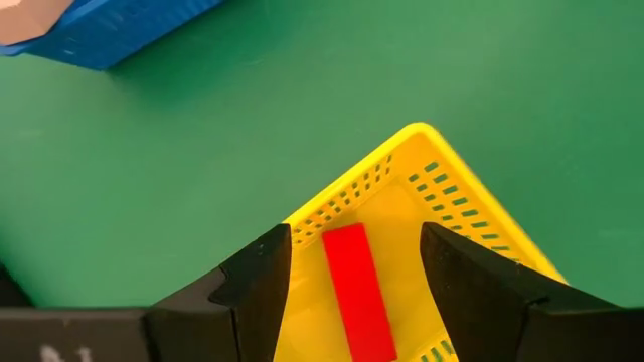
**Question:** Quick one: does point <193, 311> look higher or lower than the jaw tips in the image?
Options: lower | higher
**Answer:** lower

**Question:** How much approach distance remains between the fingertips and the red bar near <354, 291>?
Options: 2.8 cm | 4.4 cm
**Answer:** 4.4 cm

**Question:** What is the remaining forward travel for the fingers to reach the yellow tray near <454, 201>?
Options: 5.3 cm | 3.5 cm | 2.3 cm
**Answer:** 5.3 cm

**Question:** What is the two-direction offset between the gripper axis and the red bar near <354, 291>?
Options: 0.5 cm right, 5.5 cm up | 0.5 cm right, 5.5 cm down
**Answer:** 0.5 cm right, 5.5 cm down

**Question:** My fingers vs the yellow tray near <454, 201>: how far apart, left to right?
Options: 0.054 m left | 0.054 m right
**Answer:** 0.054 m right

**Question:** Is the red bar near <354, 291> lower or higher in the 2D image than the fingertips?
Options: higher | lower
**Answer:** lower

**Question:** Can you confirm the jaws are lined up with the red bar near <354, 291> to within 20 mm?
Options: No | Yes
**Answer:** No

